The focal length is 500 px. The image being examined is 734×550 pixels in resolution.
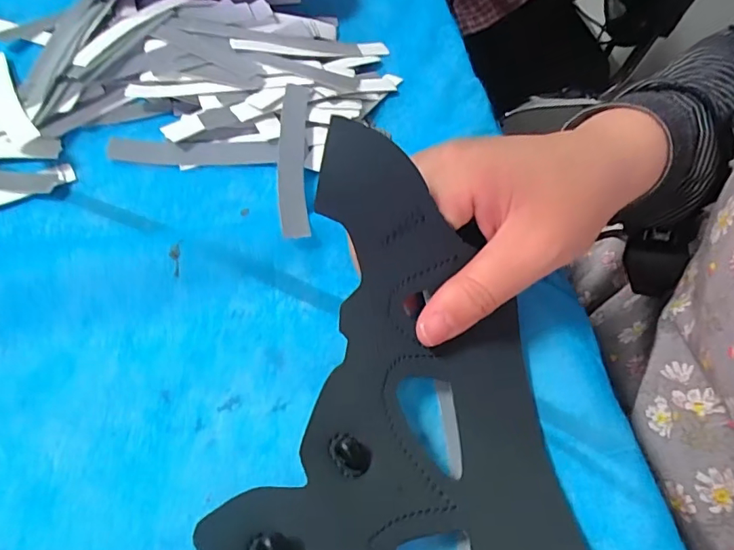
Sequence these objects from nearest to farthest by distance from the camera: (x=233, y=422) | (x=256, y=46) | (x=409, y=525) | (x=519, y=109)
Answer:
1. (x=409, y=525)
2. (x=233, y=422)
3. (x=256, y=46)
4. (x=519, y=109)

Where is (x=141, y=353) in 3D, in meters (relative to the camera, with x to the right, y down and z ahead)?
(-0.095, 0.033, 0.212)

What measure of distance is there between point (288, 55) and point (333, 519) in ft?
0.871

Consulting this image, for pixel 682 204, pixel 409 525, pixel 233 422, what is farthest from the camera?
pixel 682 204

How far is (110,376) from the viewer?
206 mm

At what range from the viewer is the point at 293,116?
0.285 m

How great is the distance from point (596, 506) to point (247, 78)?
0.273 m

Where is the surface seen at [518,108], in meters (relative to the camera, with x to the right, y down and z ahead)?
(0.273, -0.299, 0.904)

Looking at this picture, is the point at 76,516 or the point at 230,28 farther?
the point at 230,28

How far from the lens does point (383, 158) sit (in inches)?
7.42

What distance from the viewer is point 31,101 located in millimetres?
271

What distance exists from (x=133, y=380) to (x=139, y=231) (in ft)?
0.248

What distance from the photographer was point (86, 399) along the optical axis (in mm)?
201

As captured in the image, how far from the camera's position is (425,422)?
205 millimetres

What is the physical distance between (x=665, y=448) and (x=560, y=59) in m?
1.011

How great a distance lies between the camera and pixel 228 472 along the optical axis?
0.186m

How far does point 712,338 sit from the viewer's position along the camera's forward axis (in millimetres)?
217

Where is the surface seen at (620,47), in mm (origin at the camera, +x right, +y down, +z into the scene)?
(508, -457, 1007)

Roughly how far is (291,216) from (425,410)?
110 mm

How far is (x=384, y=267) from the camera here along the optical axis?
20.1 centimetres

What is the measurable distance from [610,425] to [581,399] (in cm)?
1.4

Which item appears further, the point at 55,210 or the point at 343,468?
the point at 55,210

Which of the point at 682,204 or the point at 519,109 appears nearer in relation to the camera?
the point at 682,204
